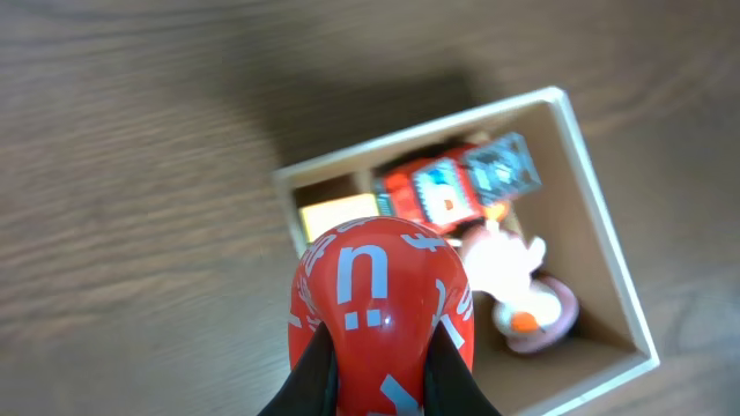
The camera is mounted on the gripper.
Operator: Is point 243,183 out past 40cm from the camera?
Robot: no
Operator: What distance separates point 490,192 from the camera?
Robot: 25.4cm
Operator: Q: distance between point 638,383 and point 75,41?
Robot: 56.3cm
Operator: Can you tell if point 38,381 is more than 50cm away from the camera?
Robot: no
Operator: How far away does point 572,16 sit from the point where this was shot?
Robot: 36.3cm
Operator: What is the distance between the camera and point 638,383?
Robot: 34.5cm
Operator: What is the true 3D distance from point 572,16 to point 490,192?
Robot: 23.7cm
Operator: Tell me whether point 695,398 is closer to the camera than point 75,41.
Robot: no
